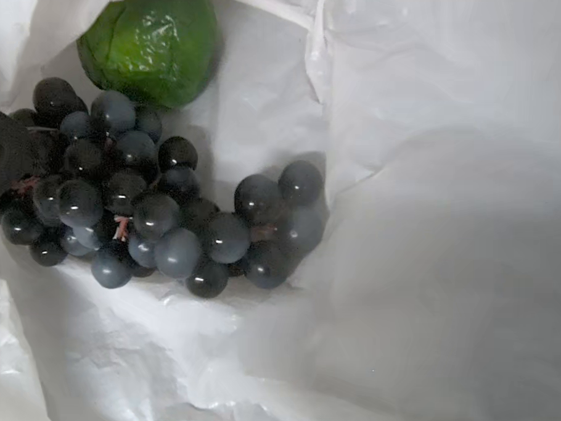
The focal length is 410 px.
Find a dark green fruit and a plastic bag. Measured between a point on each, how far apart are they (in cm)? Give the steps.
Dark green fruit: at (153, 36), depth ≈ 17.3 cm
Plastic bag: at (498, 140), depth ≈ 15.4 cm
Gap in the image plane ≈ 14.0 cm
Depth gap = 17.3 − 15.4 = 1.9 cm
Distance = √(gap in the image plane² + depth gap²) = √(14.0² + 1.9²) = 14.1 cm
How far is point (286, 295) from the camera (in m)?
0.175
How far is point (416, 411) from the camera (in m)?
0.148
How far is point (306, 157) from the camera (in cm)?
18.3
